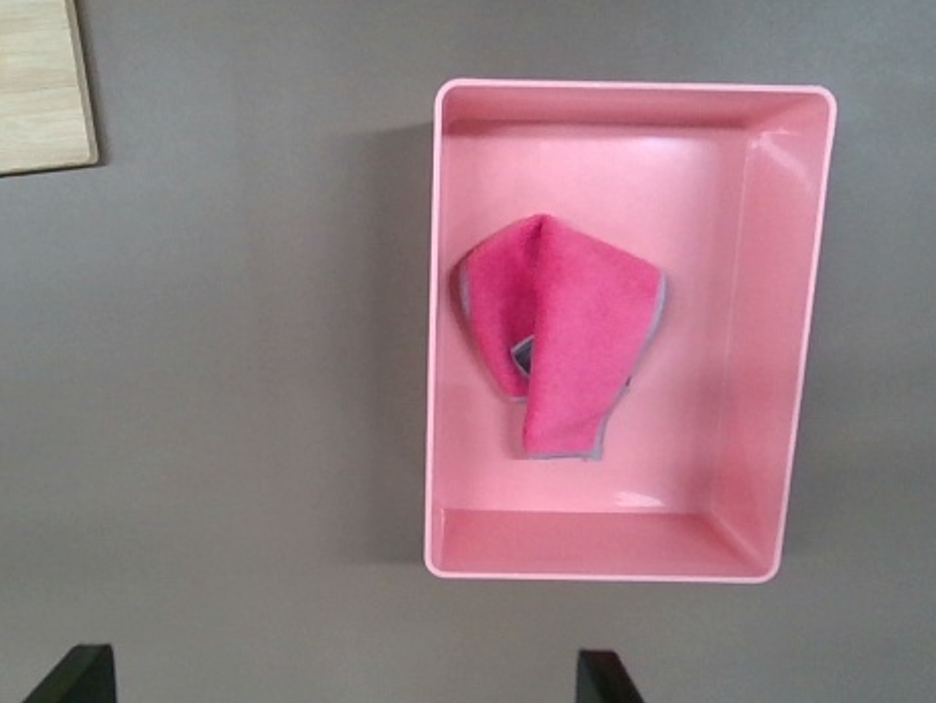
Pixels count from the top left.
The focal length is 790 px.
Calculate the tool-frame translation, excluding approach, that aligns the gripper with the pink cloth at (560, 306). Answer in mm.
right 123; up 67
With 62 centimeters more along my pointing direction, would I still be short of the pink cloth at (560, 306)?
No
